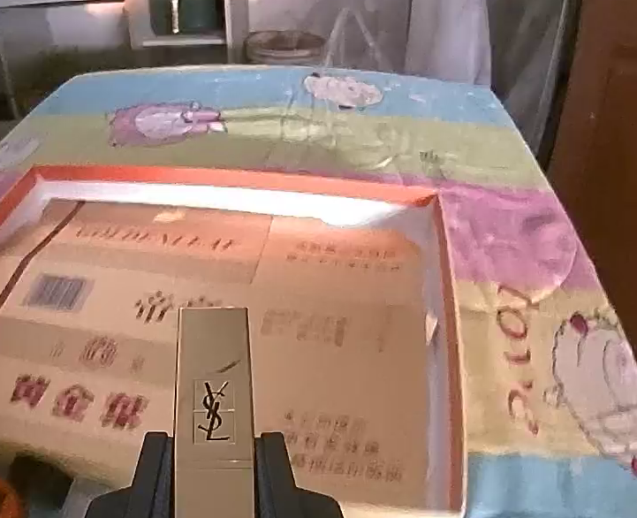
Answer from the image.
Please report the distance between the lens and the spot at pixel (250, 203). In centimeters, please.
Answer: 37.6
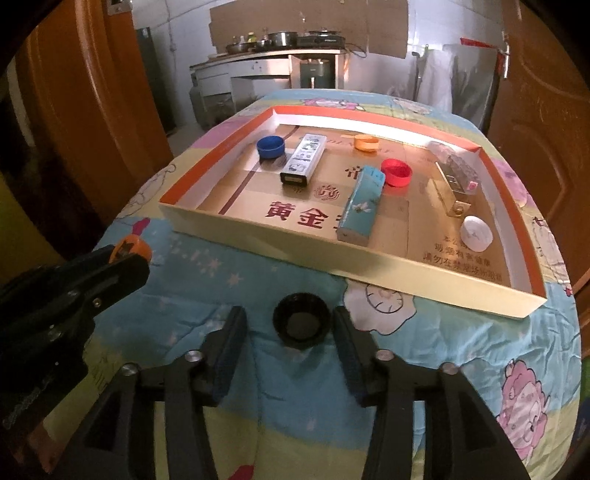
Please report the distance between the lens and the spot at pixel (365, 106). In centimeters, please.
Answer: 35.8
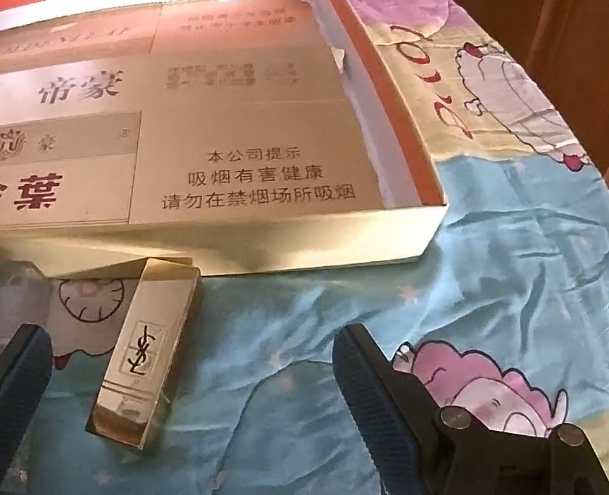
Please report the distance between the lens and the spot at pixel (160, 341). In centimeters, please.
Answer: 12.0
